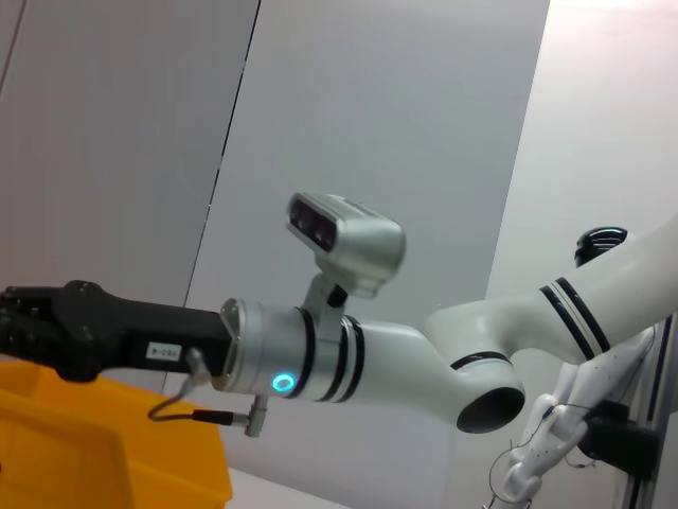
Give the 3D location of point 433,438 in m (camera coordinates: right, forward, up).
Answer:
(0.129, 0.825, -0.231)

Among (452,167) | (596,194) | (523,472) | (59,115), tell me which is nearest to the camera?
(59,115)

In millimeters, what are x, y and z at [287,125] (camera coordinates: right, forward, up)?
(-63, 916, 186)

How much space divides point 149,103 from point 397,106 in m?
0.34

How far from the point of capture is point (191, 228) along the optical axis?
88.5 centimetres

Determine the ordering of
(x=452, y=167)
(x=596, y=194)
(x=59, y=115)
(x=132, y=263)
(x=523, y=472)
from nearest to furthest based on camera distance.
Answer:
(x=59, y=115) < (x=132, y=263) < (x=452, y=167) < (x=523, y=472) < (x=596, y=194)

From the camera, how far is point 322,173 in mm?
898

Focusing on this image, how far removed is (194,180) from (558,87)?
184.1 centimetres

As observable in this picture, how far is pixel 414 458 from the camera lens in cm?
82.7

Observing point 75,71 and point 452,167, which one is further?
point 452,167

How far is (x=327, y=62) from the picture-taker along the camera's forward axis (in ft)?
3.01

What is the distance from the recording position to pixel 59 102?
0.60 meters

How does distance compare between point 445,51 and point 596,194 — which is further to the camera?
point 596,194

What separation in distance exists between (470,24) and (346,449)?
594 millimetres

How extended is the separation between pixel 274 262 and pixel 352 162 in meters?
0.17

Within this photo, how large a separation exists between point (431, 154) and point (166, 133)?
0.35m

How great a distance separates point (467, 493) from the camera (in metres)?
2.21

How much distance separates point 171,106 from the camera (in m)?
0.78

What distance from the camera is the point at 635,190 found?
2267 millimetres

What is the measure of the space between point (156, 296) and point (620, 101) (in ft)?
6.59

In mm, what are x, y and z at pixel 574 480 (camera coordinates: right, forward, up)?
(801, 2153, -740)

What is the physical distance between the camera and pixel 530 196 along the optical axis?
2306 millimetres

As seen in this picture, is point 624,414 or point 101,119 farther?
point 624,414
